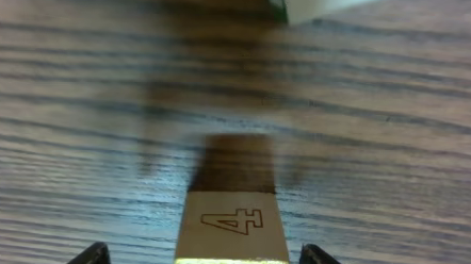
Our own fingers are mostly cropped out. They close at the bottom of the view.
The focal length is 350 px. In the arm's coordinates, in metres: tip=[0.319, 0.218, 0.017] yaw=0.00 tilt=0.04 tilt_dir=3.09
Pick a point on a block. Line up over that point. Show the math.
Block: pixel (230, 253)
Going straight down, the gripper lands at: (201, 262)
Offset right in the image: about 0.007 m
Offset up in the image: about 0.008 m
Image right, in the arm's axes = (cos(yaw), sin(yaw)) = (cos(0.00), sin(0.00)) = (1.000, 0.000)
Image up, in the arm's axes = (-sin(yaw), cos(yaw)) = (0.000, 1.000)
Move = offset right * image right + offset up * image up = 0.007 * (1.000, 0.000) + 0.008 * (0.000, 1.000) = (0.007, 0.008) m
Target = tip + move = (0.319, 0.218) + (0.007, 0.008) = (0.326, 0.226) m
Length of the move = sqrt(0.007^2 + 0.008^2) = 0.011 m
Lined up to begin with (within 0.02 m)? 0.011 < 0.02, so yes
